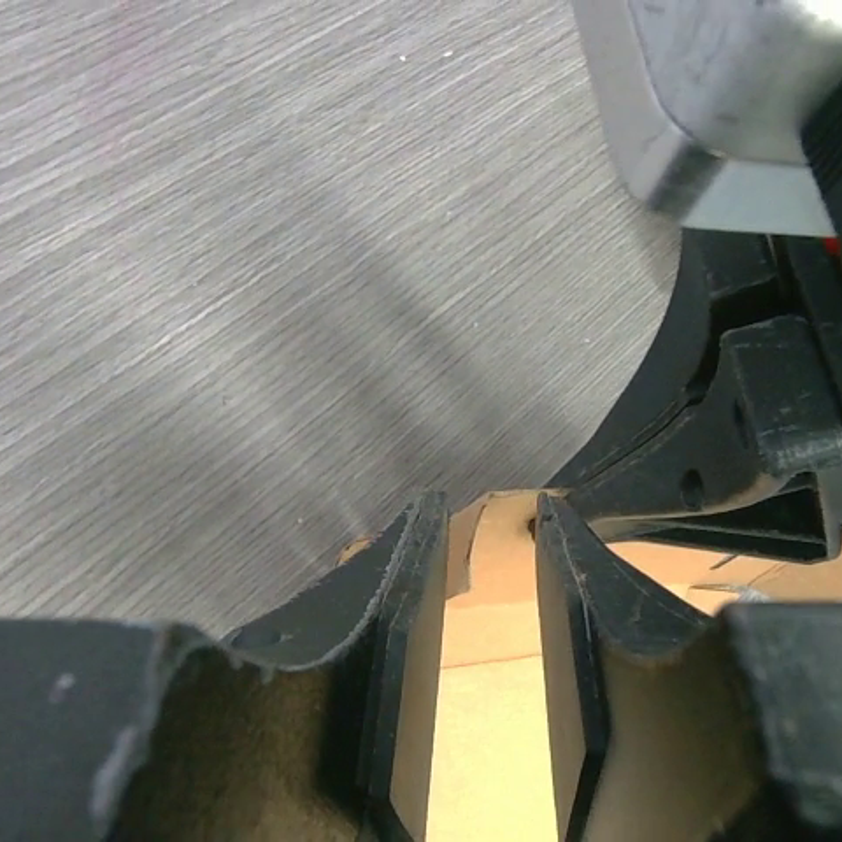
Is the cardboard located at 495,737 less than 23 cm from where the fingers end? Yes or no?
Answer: Yes.
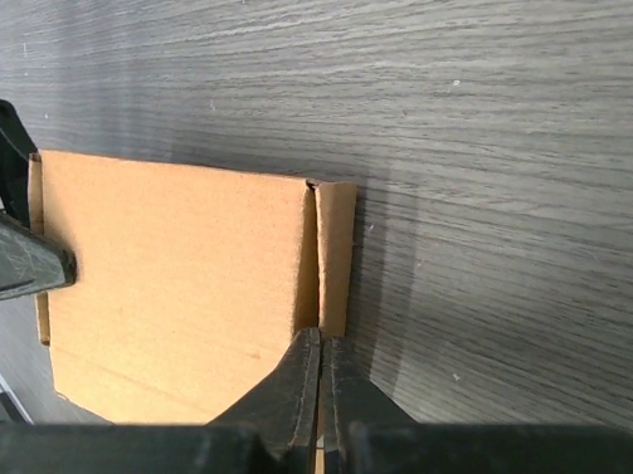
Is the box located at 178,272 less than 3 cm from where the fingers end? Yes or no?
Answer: No.
